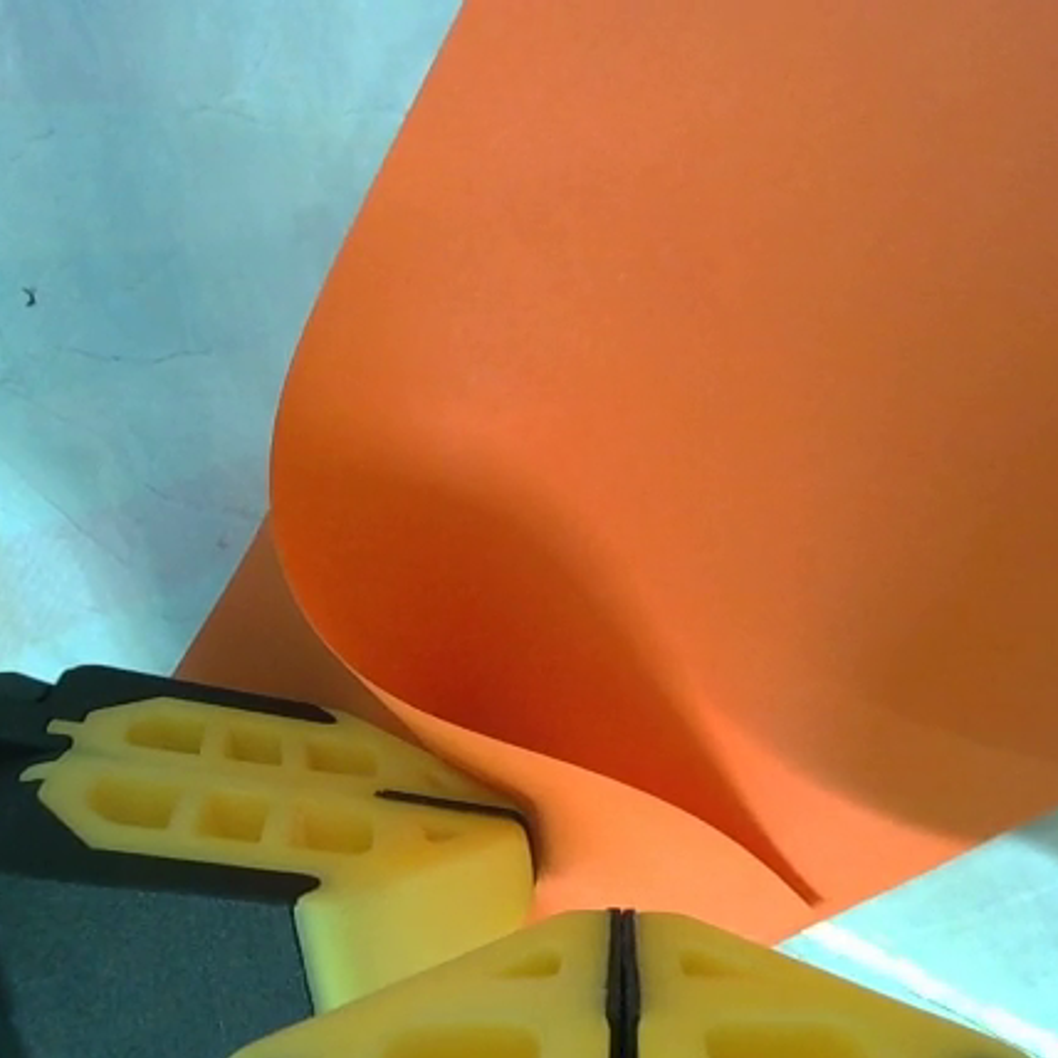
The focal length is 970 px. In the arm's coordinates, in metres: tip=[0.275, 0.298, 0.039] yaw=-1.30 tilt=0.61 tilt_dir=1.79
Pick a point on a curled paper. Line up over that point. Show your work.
Curled paper: pixel (868, 446)
Going straight down, the gripper lands at: (764, 806)
Error right in the picture: about 0.009 m
Error up in the picture: about 0.045 m
Picture right, in the arm's axes = (cos(yaw), sin(yaw)) = (cos(-1.30), sin(-1.30)) = (0.267, -0.964)
Picture up, in the arm's axes = (-sin(yaw), cos(yaw)) = (0.964, 0.267)
Move = error right * picture right + error up * picture up = 0.009 * (0.267, -0.964) + 0.045 * (0.964, 0.267) = (0.046, 0.003) m
New position = tip + move = (0.275, 0.298) + (0.046, 0.003) = (0.321, 0.301) m
Length of the move = sqrt(0.046^2 + 0.003^2) = 0.046 m
Lined up before the move (within 0.02 m)? 0.046 >= 0.02, so no
